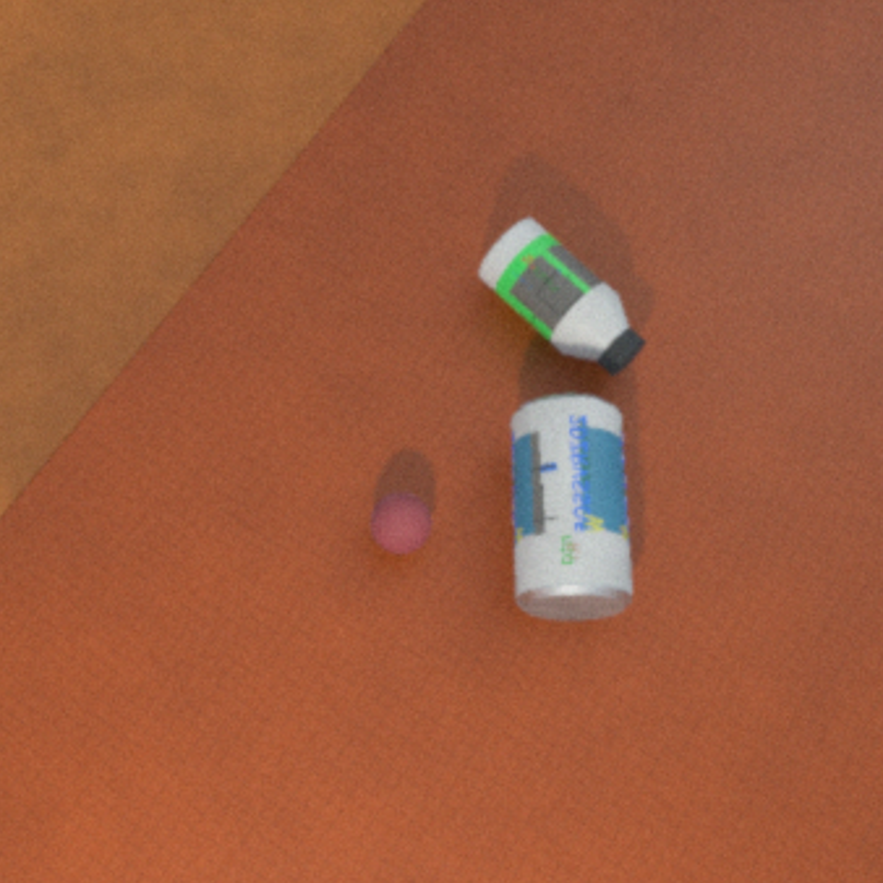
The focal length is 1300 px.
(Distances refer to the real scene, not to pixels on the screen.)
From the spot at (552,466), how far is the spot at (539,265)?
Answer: 0.141 m
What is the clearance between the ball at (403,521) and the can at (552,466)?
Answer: 0.049 m
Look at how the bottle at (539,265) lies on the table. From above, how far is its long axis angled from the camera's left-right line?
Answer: 45 degrees
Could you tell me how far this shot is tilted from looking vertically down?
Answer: 23 degrees
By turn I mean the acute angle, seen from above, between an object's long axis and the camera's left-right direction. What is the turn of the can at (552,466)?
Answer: 90 degrees
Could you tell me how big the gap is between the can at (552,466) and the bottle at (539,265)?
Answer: 0.032 m
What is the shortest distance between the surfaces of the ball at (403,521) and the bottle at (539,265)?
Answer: 0.137 m
